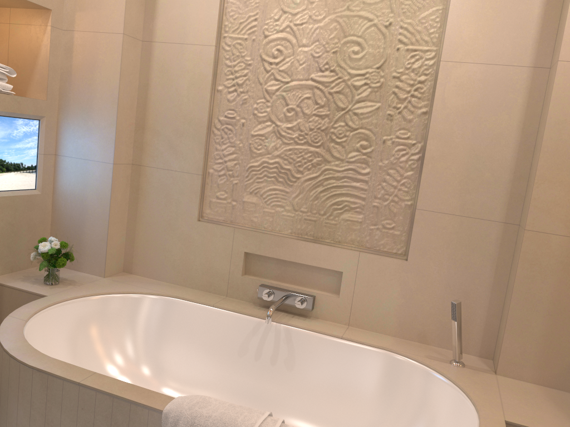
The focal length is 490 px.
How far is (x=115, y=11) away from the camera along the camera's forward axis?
7.93 ft

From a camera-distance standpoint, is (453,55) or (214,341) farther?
(214,341)

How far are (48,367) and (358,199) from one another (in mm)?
1424

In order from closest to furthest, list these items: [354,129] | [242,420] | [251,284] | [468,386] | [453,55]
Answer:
[242,420] < [468,386] < [453,55] < [354,129] < [251,284]

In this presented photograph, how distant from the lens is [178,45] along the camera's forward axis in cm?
249

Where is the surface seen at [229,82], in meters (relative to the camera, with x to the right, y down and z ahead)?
(-0.27, -0.65, 2.45)

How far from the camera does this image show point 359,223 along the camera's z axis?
2.30 metres

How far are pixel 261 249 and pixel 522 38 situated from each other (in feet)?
4.81

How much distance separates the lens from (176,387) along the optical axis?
2.31 m

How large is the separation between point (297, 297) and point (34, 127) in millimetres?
1569

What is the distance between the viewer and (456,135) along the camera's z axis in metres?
2.10

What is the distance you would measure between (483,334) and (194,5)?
206cm

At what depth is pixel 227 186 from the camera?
250 cm

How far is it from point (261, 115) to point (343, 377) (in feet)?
4.19

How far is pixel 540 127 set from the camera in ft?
6.41

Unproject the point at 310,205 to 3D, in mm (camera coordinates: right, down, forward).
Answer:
(124, -36, 2369)

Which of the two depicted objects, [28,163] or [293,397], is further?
[28,163]

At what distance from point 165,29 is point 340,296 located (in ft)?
5.25

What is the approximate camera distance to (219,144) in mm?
2497

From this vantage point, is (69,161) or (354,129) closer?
(354,129)

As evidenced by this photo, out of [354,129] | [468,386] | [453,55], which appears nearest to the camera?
[468,386]

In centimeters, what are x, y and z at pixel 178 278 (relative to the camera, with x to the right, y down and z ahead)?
(-56, 35, 261)

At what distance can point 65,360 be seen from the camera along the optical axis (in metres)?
2.16
